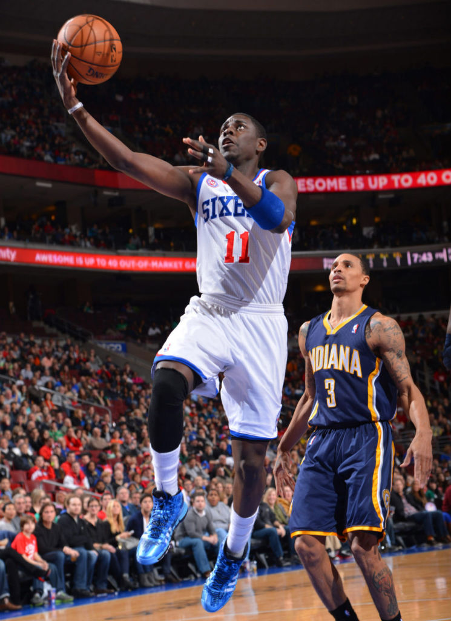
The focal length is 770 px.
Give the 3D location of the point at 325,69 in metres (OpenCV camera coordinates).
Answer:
(4.38, -10.55, 33.59)

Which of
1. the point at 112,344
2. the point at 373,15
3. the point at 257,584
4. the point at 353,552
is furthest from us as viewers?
the point at 373,15

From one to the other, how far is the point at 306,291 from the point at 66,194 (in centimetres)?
1036

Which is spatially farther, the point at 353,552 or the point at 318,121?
the point at 318,121

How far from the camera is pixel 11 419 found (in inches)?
541

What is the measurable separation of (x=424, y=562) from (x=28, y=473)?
6294mm

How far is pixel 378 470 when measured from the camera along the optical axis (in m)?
4.82

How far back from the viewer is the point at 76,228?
27828mm

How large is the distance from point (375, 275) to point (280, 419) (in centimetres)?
1078

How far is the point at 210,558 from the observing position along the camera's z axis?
1159 cm

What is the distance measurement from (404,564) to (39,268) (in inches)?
703

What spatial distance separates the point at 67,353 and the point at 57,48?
16664mm

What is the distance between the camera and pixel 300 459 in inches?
659

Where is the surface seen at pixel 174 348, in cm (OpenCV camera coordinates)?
(-27, 20, 396)

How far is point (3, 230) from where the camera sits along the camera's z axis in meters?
23.2

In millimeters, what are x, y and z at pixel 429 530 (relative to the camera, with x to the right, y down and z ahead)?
(3762, 4058, 14133)

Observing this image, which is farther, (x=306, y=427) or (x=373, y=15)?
(x=373, y=15)

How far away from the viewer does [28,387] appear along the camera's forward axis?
16.5 metres

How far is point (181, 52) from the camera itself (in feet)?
104

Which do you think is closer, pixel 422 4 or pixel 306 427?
pixel 306 427

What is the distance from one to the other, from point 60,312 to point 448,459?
44.9 ft

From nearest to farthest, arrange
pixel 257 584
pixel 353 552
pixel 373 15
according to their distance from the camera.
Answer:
pixel 353 552 < pixel 257 584 < pixel 373 15

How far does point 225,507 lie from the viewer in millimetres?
11852
